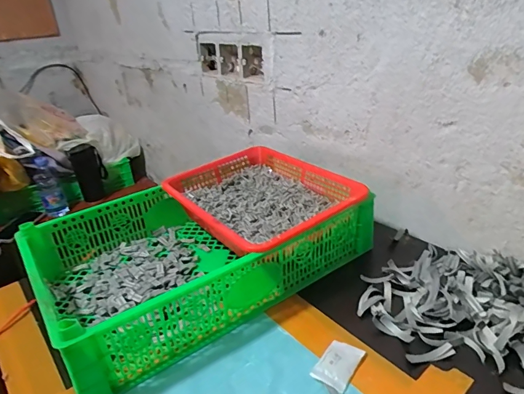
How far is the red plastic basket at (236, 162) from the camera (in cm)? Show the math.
Opposite edges: (161, 182), (368, 194)
Physical size ≈ 35.4 cm
Apparent size = √((368 − 161)² + (194 − 182)²) = 207 px
Focal length ≈ 400 px
Depth = focal length × physical size / apparent size = 400 × 35.4 / 207 = 68.4 cm
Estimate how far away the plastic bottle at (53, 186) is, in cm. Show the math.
Opposite edges: (37, 155), (60, 217)
Physical size ≈ 21.2 cm
Apparent size = √((60 − 37)² + (217 − 155)²) = 66 px
Depth = focal length × physical size / apparent size = 400 × 21.2 / 66 = 128.5 cm
